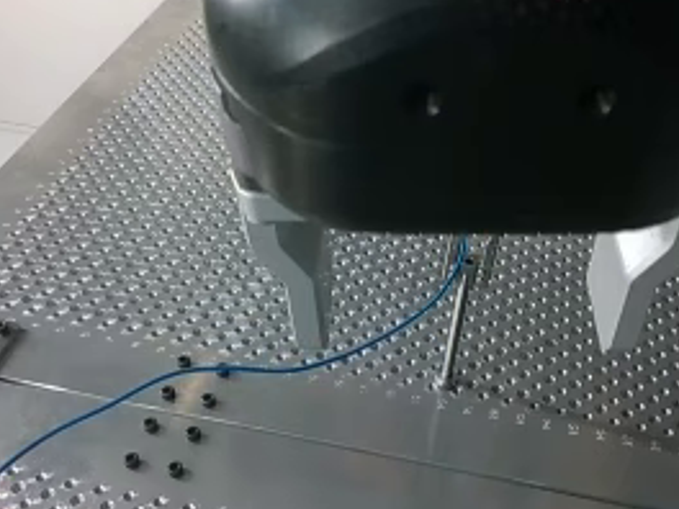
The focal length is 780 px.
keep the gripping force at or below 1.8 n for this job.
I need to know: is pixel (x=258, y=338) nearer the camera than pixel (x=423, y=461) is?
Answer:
Nope.
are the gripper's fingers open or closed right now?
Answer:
open
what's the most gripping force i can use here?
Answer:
you can use up to 1.8 n of gripping force.
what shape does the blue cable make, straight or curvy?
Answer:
long and curvy
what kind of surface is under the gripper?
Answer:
a metal table full of holes
